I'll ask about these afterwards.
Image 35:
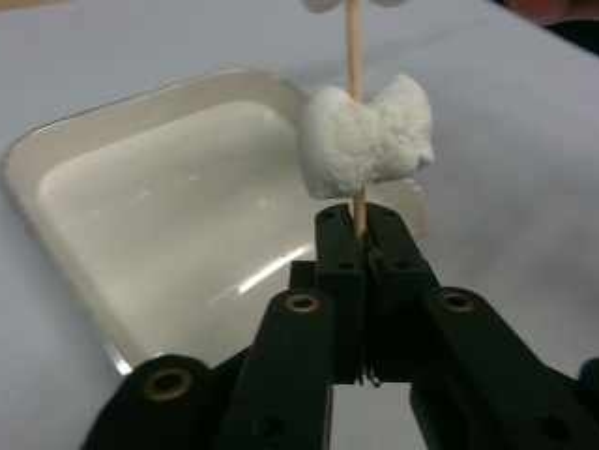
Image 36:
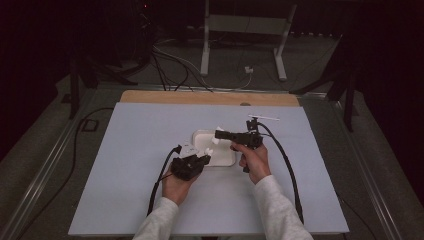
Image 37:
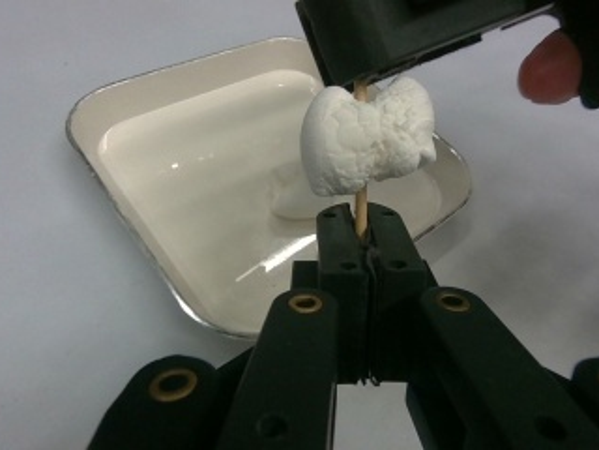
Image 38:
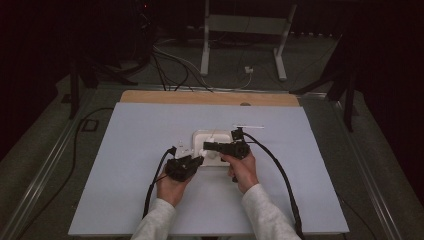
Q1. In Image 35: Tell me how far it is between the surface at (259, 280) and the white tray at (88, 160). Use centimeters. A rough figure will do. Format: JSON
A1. {"answer_cm": 11}

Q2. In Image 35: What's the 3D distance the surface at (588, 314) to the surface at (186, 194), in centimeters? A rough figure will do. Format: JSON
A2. {"answer_cm": 20}

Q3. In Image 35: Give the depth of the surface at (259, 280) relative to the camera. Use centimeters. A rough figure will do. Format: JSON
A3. {"answer_cm": 17}

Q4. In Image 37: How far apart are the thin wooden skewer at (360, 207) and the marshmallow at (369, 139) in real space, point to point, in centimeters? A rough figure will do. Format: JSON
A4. {"answer_cm": 2}

